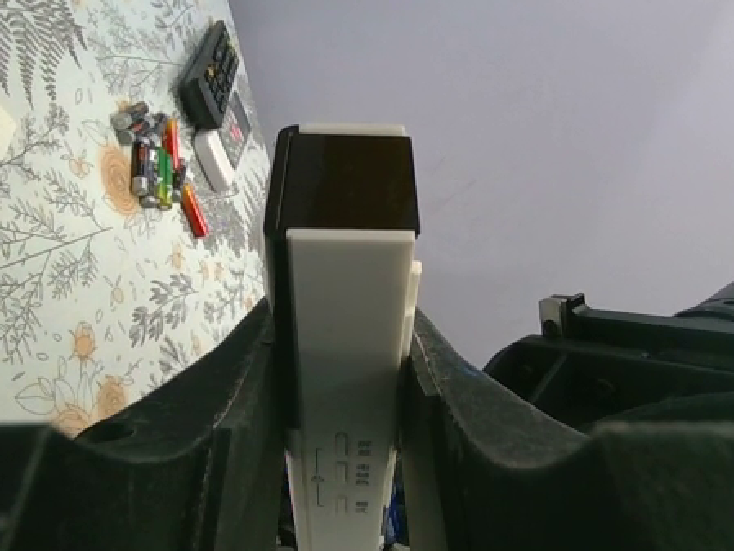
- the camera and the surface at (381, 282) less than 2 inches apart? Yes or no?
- No
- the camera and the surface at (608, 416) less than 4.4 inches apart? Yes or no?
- No
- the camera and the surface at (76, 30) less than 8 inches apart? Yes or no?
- No
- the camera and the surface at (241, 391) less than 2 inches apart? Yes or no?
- No
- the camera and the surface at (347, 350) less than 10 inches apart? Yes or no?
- Yes
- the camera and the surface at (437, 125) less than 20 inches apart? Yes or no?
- No
